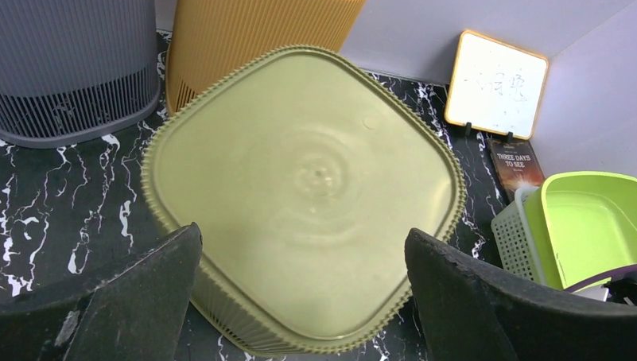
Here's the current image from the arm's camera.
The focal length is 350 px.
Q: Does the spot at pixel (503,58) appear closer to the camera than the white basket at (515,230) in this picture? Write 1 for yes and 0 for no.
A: 0
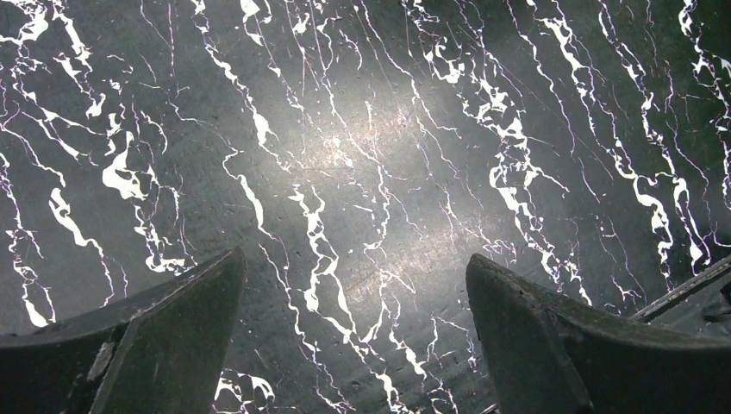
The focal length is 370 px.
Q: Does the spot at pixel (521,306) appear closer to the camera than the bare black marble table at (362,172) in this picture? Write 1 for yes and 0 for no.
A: 1
